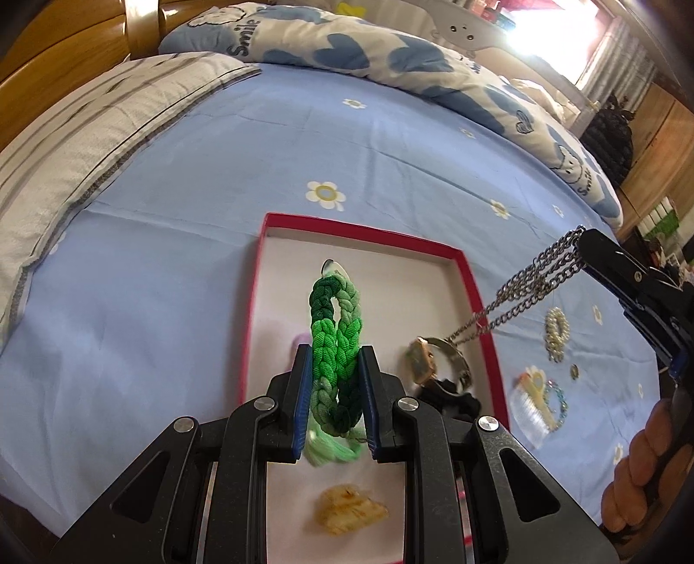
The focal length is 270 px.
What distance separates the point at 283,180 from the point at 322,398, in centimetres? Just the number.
25.4
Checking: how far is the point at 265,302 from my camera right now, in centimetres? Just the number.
20.6
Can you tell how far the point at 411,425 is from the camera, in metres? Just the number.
0.070
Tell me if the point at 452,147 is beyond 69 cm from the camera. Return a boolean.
False
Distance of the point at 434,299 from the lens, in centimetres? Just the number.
25.5
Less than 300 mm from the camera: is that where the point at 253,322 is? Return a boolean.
True
